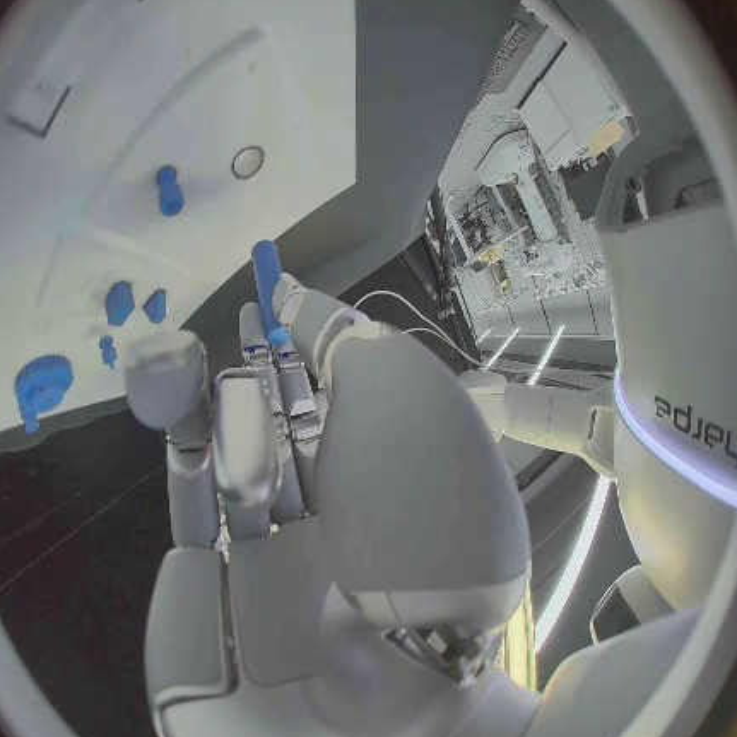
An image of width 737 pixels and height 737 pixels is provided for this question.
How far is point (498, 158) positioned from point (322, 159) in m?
2.64

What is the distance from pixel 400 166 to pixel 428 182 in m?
0.11

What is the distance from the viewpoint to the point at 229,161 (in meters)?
0.10

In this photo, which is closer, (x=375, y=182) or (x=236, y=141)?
(x=236, y=141)

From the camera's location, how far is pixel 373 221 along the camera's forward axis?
345 mm

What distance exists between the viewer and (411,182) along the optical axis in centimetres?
29.1

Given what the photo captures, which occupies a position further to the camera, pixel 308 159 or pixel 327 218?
pixel 327 218

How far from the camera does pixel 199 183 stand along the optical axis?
10.0 cm

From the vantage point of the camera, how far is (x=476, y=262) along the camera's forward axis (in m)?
2.95

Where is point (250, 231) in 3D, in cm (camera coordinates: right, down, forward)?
(-10.5, -10.1, 17.8)

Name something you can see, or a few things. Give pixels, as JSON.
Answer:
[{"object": "blue cylinder", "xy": [265, 272]}]

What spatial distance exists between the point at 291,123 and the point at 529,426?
0.46 m

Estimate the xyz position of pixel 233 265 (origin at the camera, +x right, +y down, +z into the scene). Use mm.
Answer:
(-139, -87, 206)

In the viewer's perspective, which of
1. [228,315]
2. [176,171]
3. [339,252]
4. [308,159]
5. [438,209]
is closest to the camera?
[176,171]

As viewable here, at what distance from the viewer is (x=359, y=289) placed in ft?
2.19

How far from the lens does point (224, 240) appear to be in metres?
0.16

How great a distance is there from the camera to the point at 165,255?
0.12m

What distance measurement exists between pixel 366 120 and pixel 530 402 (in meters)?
0.41
